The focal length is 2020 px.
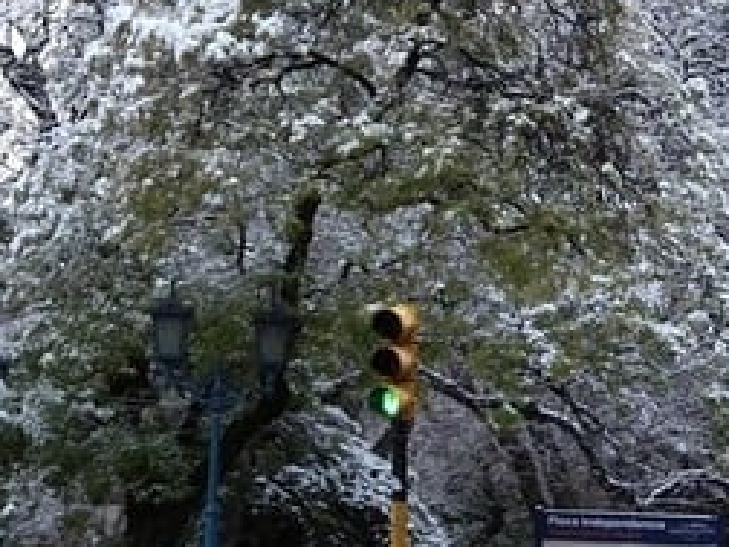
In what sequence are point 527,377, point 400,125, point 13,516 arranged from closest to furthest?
point 400,125
point 527,377
point 13,516

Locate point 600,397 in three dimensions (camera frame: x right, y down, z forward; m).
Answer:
(3.25, 1.71, 27.80)

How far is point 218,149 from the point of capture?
65.8 ft

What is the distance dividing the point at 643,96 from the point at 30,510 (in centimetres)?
1289

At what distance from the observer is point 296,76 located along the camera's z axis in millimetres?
20511

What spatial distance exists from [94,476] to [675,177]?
7248 mm

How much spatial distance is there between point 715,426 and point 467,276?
4.58 m

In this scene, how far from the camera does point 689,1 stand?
28188mm

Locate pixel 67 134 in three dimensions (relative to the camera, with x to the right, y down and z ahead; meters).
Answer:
(-3.16, -1.48, 21.49)

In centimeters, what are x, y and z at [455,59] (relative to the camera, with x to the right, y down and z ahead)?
(94, -221, 2080)

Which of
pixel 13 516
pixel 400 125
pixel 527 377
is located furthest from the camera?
pixel 13 516

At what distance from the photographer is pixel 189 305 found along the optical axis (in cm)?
1921

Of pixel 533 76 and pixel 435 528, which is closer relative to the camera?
pixel 533 76

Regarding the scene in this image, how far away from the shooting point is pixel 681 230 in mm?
21926

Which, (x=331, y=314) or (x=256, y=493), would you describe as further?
(x=256, y=493)

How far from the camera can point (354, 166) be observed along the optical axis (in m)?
20.2

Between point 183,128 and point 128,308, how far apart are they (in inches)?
102

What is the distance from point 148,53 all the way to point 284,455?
763 cm

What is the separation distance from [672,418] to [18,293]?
10564 millimetres

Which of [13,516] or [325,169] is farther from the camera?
[13,516]

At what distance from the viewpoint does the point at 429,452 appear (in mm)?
33578

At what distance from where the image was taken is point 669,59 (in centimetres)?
2650

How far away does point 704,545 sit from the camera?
71.3 feet
